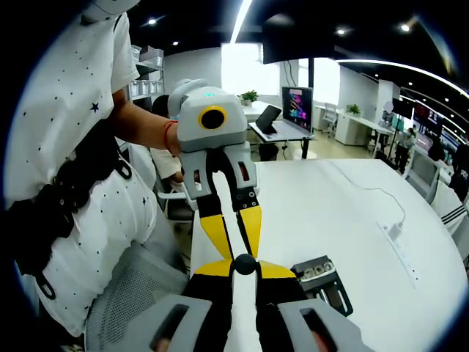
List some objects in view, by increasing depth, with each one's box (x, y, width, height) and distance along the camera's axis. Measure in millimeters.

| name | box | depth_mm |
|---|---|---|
| black monitor | [282, 87, 31, 46] | 719 |
| black laptop | [256, 105, 25, 29] | 777 |
| white desk | [243, 101, 30, 21] | 1933 |
| green potted plant | [240, 90, 19, 16] | 2699 |
| green potted plant | [346, 104, 15, 12] | 2769 |
| white desk | [336, 111, 57, 47] | 2798 |
| gray mesh chair | [322, 103, 16, 34] | 3313 |
| white desk | [312, 103, 17, 28] | 3524 |

